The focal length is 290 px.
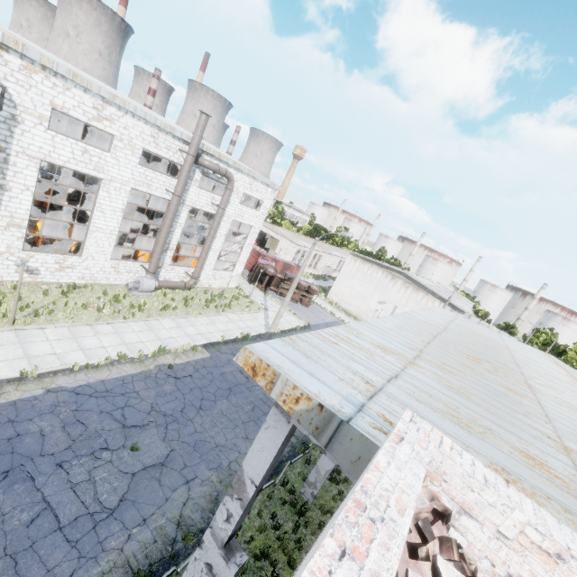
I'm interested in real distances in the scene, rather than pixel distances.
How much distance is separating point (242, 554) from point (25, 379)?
11.5 metres

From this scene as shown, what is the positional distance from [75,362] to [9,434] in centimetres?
349

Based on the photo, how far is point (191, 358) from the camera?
1684 cm

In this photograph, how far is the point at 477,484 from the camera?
2.19 m

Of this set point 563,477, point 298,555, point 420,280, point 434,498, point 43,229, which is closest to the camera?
point 434,498

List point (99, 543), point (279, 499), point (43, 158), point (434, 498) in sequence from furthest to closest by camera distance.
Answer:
point (43, 158), point (279, 499), point (99, 543), point (434, 498)

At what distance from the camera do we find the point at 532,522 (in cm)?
201

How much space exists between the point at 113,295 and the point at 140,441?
1157 centimetres

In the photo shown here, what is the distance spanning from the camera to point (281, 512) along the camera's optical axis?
1088 centimetres

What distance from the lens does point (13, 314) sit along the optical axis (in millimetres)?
13094

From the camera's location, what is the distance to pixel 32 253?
53.1 ft

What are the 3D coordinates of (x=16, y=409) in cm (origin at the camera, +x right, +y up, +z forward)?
(-946, -422, 1004)

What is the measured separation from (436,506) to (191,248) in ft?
93.5

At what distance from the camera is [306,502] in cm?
1157

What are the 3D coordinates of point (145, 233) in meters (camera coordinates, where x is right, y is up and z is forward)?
(-13.97, 5.42, 28.20)

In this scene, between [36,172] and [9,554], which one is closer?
[9,554]

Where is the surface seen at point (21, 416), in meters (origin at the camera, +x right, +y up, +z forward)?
(-9.16, -4.40, 9.89)

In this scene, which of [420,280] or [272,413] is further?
[420,280]

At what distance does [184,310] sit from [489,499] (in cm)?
2155

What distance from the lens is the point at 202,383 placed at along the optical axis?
1532 centimetres

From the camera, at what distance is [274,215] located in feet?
217

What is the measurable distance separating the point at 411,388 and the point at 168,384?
1277 centimetres
